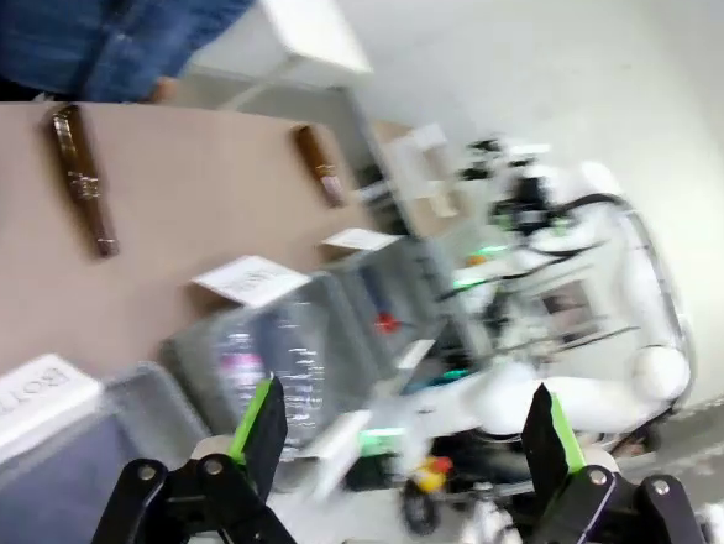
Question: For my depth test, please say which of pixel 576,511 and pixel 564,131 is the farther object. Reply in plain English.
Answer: Of pixel 576,511 and pixel 564,131, the camera is farther from pixel 564,131.

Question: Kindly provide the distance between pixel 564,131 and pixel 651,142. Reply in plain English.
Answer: Straight-line distance, pixel 564,131 to pixel 651,142: 52cm.

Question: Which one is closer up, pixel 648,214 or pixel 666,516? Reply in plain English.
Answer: Of pixel 648,214 and pixel 666,516, the camera is closer to pixel 666,516.

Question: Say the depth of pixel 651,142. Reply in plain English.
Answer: The z-distance from the camera to pixel 651,142 is 207cm.

